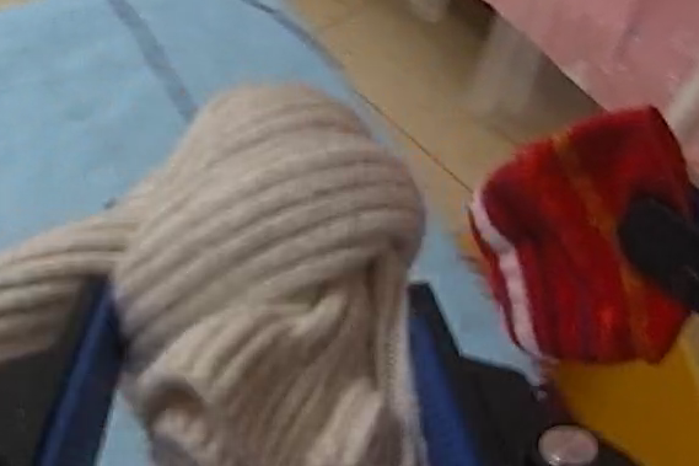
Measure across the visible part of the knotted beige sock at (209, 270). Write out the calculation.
Actual span ≈ 5.9 cm
Endpoints: (153, 454), (267, 86)
Span in pixels = √((267 − 153)² + (454 − 86)²) = 385 px
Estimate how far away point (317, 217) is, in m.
0.10
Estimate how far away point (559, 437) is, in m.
0.08
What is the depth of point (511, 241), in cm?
21.2
